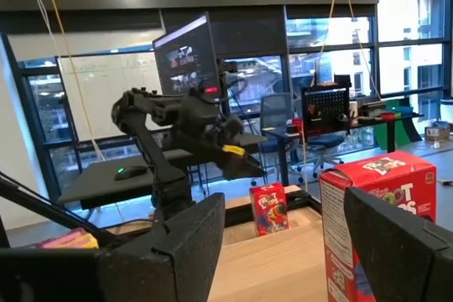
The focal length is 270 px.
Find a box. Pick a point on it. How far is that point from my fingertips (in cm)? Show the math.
Where the fingertips would meet: at (288, 197), depth ≈ 10.9 cm
Box: at (268, 200), depth ≈ 62.0 cm
Forward = object depth − fingertip depth = 62.0 − 10.9 = 51.1 cm
Right of the fingertips ≈ 0.6 cm
Down from the fingertips ≈ 9.2 cm
Distance = √(forward² + right² + down²) = √(51.1² + 0.6² + 9.2²) = 51.9 cm
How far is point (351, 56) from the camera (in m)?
3.943
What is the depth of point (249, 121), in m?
3.426
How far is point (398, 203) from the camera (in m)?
0.190
